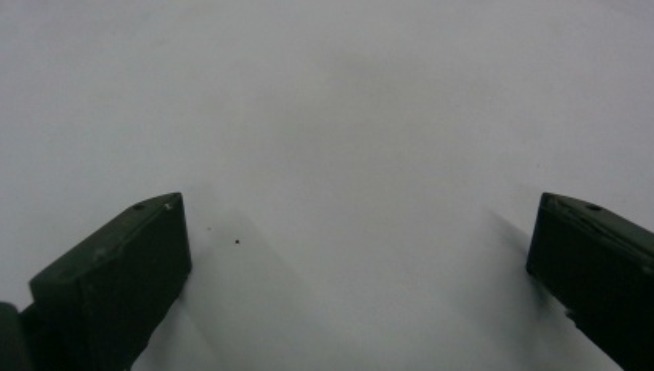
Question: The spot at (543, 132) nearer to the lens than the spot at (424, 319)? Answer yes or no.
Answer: No.

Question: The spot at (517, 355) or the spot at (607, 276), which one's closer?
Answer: The spot at (607, 276).

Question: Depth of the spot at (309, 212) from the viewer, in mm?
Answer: 103 mm.

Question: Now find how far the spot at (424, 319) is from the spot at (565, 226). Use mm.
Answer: 41 mm.

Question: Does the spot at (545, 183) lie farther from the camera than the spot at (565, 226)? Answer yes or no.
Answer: Yes.

